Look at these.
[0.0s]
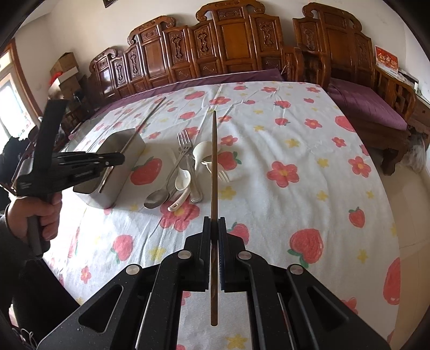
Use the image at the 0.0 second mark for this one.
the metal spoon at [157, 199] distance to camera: 10.8 inches
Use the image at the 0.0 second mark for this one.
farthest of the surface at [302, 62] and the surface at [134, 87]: the surface at [134, 87]
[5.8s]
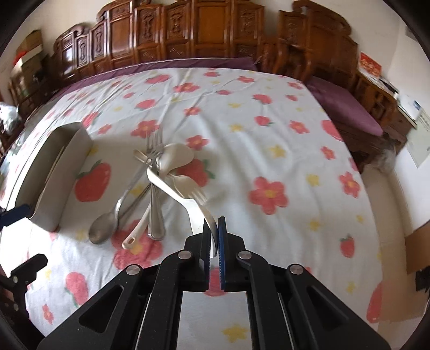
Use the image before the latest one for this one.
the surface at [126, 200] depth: 11.6 inches
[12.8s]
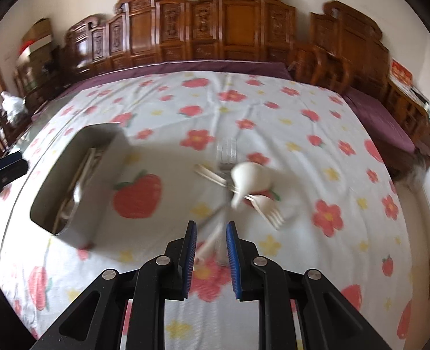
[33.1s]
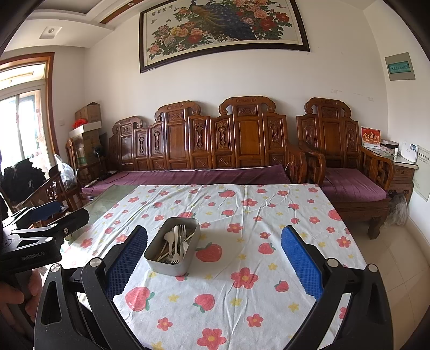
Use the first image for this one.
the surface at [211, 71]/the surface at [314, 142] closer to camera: the surface at [314, 142]
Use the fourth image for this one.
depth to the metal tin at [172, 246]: 19.2 inches
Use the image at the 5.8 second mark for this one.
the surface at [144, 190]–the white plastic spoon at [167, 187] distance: 2.5 inches
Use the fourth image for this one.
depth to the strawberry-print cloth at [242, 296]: 12.5 inches
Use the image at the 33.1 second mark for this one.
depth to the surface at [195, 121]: 60.1 inches
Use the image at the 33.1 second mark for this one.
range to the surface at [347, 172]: 41.9 inches
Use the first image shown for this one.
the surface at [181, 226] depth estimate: 9.3 inches
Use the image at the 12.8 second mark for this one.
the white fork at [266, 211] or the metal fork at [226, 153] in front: the white fork
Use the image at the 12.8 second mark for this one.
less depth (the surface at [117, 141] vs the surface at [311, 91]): the surface at [117, 141]
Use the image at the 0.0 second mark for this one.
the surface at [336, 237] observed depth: 6.8 inches
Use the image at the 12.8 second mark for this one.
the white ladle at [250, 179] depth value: 8.8 inches
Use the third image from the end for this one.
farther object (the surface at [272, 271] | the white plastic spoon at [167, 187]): the white plastic spoon at [167, 187]
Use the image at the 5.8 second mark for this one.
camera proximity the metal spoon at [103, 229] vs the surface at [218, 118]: the metal spoon at [103, 229]
